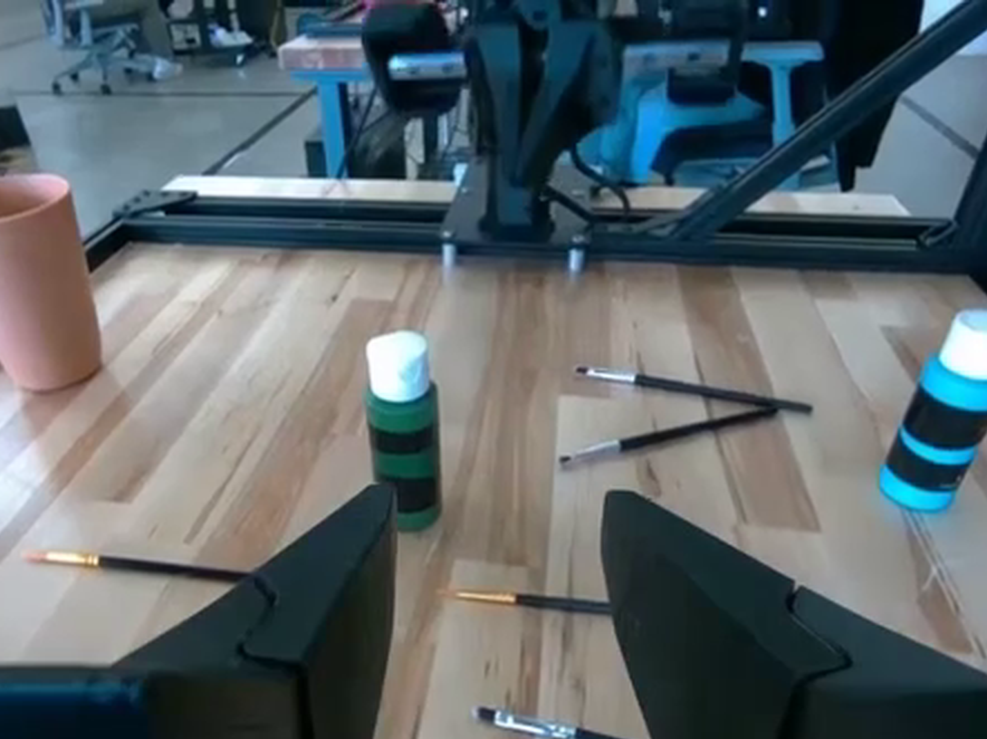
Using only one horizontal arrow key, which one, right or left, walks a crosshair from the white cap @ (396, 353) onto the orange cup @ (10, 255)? left
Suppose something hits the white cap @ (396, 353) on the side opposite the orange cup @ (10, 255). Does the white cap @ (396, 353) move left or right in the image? left
